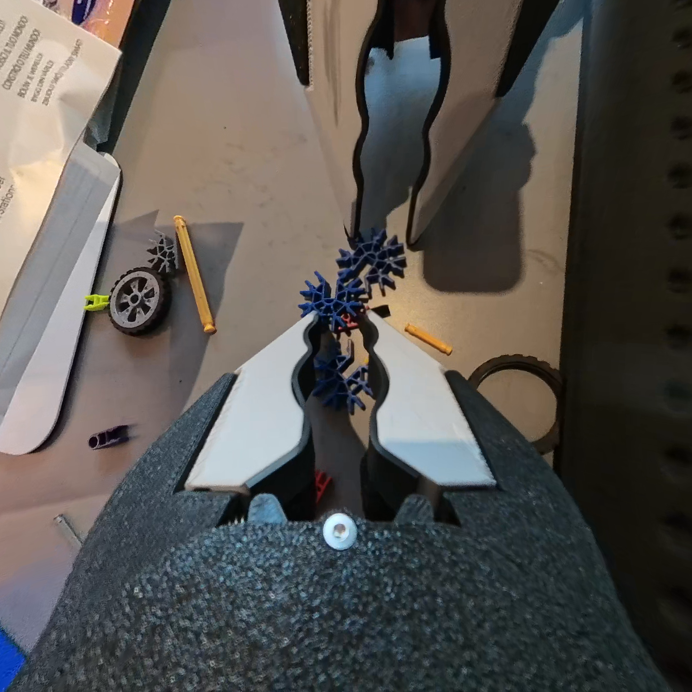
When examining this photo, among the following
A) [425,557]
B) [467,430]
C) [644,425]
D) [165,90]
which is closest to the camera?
[425,557]

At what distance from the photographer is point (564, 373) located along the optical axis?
12.6 centimetres

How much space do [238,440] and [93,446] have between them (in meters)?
0.169

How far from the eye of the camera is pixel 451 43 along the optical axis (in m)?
0.098

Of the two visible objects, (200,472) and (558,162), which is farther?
(558,162)

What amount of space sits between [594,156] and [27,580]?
385 millimetres

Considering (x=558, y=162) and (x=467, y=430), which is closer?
(x=467, y=430)

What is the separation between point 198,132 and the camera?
0.212 metres

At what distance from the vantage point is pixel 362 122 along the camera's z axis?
117 millimetres

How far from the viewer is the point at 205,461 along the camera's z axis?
6.7 centimetres

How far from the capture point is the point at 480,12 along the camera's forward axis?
93mm

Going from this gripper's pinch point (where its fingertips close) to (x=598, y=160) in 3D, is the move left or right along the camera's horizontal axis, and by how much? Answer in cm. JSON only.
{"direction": "right", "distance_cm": 11.4}

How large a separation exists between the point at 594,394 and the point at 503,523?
0.088 meters

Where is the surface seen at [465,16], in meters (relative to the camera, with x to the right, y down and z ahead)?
(0.039, -0.107, 0.094)

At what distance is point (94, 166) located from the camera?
168 mm

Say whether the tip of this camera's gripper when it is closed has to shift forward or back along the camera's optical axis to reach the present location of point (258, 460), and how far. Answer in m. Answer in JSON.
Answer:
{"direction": "back", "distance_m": 0.084}

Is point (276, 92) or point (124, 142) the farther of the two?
point (124, 142)

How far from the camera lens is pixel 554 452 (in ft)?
0.410

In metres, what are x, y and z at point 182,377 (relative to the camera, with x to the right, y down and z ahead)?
(-0.100, 0.019, 0.178)

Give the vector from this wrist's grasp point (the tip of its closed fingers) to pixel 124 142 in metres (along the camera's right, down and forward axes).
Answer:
(-0.173, -0.143, 0.076)

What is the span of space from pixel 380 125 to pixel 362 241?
78mm

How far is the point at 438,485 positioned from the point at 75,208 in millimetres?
225

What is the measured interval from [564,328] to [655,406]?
4.3 centimetres

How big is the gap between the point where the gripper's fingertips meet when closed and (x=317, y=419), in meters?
0.057

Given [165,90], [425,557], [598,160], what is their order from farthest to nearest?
[165,90] → [598,160] → [425,557]

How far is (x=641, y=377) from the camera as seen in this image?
0.348ft

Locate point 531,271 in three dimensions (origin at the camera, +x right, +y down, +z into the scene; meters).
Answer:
(0.091, -0.037, 0.143)
